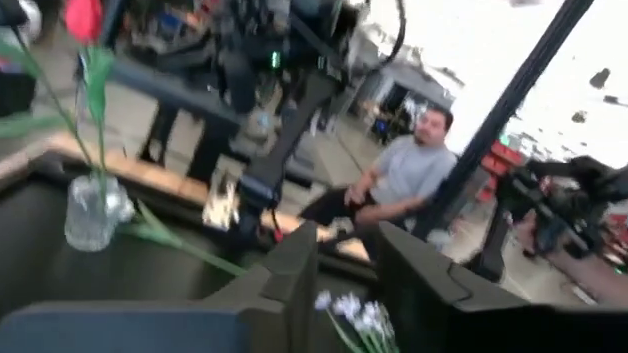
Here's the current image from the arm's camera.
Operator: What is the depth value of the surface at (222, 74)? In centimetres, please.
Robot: roughly 35.9 centimetres
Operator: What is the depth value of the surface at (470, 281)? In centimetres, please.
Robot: roughly 6.5 centimetres
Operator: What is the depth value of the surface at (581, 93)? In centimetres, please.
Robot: roughly 371.8 centimetres
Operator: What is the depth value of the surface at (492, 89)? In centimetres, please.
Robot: roughly 387.8 centimetres
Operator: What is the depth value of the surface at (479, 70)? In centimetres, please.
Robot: roughly 399.3 centimetres
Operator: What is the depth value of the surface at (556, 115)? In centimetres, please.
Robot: roughly 392.2 centimetres
